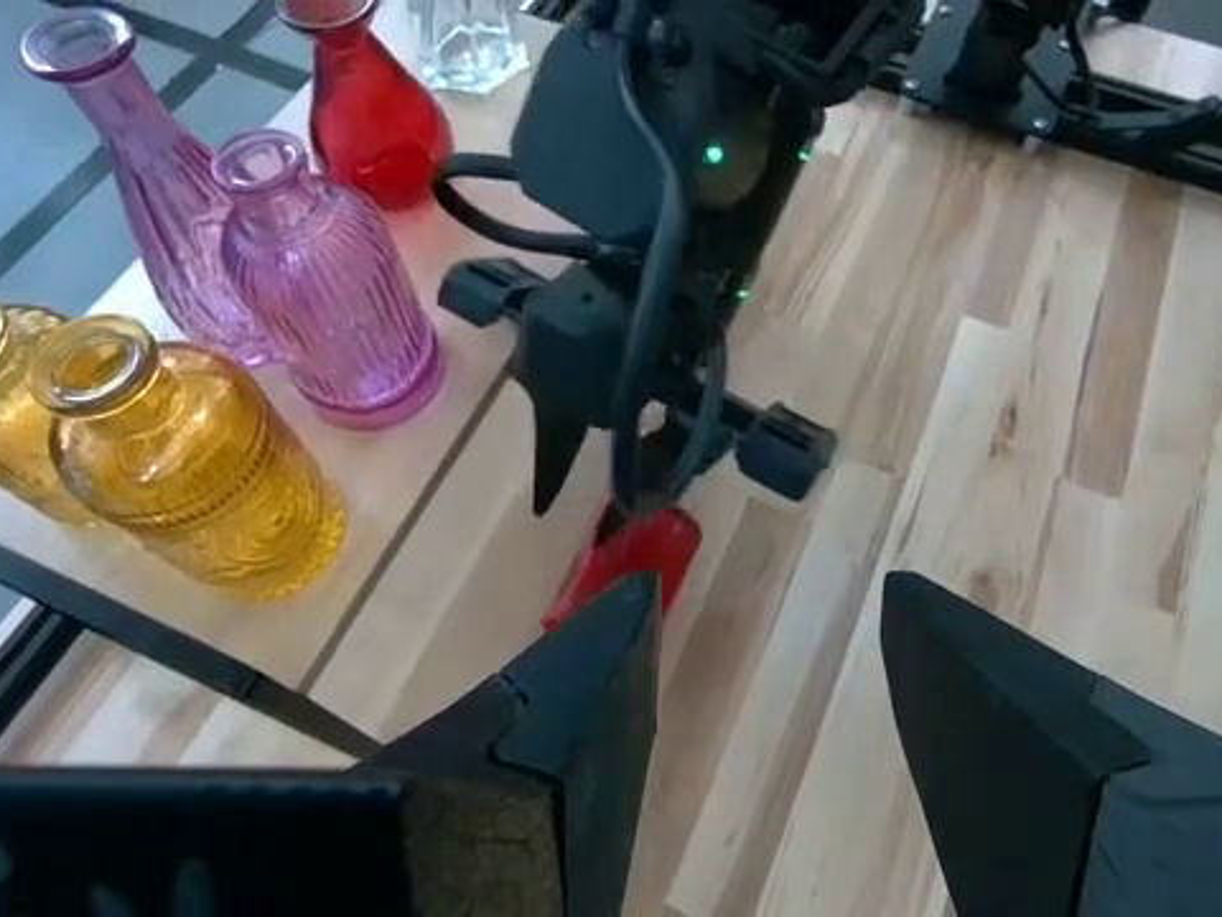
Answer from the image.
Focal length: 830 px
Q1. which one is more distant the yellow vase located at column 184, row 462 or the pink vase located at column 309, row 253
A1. The pink vase is deeper.

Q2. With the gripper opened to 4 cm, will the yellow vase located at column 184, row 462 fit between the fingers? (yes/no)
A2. no

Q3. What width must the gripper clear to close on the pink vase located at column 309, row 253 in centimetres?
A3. My estimate is 5.7 cm.

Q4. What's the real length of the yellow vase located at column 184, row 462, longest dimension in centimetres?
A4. It comes to about 12.7 cm.

